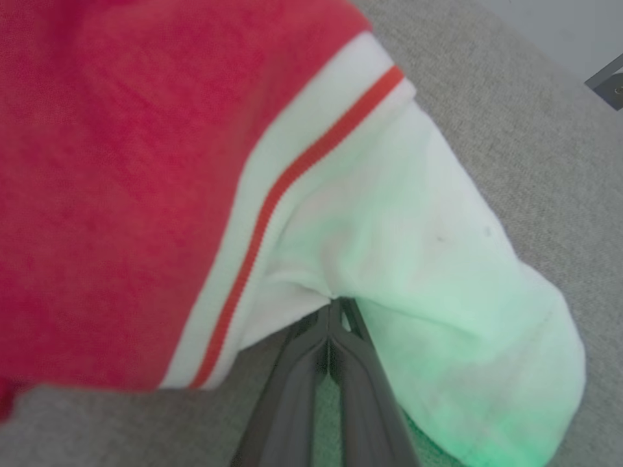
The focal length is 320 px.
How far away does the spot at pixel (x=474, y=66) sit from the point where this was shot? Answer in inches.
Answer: 5.8 inches
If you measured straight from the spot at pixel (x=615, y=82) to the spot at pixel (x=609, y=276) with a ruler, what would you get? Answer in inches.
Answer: 14.7 inches
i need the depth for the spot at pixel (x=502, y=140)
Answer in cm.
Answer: 13.7 centimetres
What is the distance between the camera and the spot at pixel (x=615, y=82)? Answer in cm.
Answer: 35.5 centimetres
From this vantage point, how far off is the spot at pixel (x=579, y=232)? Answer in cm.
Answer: 13.6 centimetres
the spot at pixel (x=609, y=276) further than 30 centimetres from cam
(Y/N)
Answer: N
